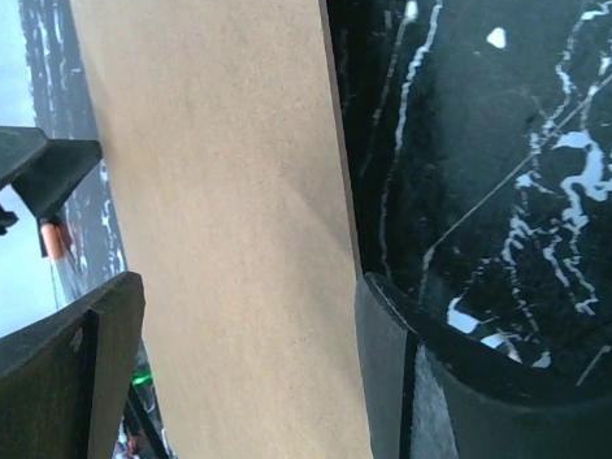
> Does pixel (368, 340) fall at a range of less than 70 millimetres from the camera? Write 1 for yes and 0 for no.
0
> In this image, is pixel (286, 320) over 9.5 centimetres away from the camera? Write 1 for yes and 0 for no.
1
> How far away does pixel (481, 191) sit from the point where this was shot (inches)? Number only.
5.5
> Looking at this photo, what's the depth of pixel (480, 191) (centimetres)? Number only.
14.0
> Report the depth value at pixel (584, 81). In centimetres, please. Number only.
11.2
